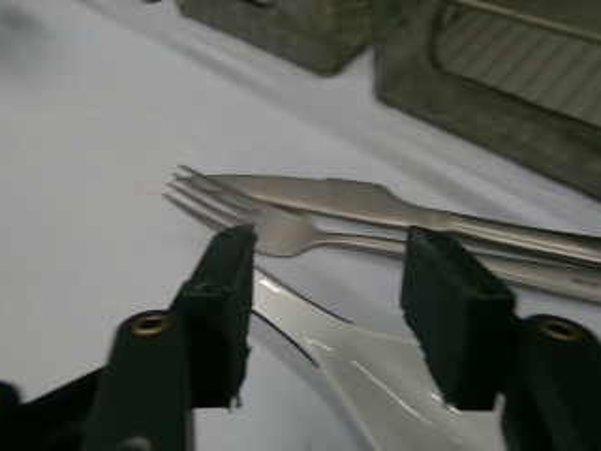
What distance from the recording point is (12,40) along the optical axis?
31.2cm

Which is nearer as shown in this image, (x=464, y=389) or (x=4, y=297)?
(x=464, y=389)

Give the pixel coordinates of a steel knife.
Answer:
(380, 202)

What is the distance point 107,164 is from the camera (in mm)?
214

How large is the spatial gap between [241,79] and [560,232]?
7.01 inches

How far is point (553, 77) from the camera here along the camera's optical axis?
0.20m

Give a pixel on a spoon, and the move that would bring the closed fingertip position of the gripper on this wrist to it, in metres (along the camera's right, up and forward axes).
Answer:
(361, 371), offset (0.015, -0.042, 0.024)

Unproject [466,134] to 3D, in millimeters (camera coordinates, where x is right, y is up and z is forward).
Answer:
(74, 40, 183)

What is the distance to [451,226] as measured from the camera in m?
0.16

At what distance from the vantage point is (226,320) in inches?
2.74

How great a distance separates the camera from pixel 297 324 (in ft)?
0.49

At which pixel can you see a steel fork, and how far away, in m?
[295,230], 0.171 m

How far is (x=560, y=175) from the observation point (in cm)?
16.3

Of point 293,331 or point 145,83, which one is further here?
point 145,83

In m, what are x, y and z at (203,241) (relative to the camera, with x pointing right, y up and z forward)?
(-0.042, -0.007, 0.176)

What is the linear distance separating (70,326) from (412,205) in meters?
0.15

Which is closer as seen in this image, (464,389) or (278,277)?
(464,389)

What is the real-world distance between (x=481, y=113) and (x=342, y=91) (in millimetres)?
75

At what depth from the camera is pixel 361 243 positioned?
0.16 m

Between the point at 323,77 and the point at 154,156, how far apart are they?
10.1 cm
